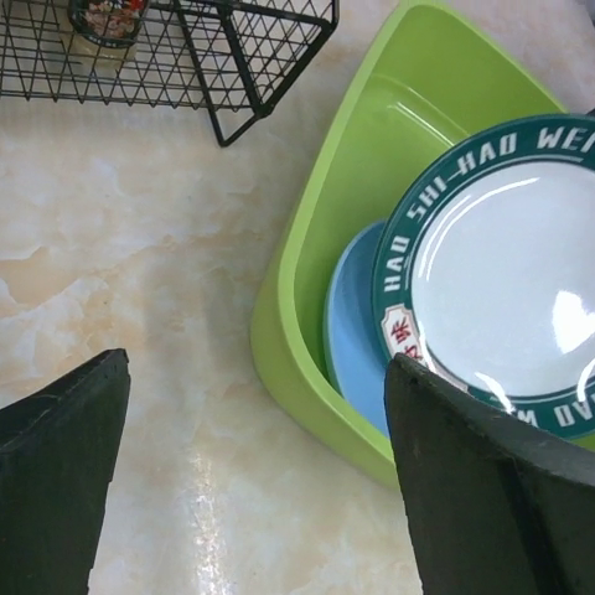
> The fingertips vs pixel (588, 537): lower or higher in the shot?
higher
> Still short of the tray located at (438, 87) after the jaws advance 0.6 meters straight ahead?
no
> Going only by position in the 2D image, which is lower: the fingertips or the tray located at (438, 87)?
the fingertips
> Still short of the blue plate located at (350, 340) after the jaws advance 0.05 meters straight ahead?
yes
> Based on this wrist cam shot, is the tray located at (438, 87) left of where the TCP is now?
no
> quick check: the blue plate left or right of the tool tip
right
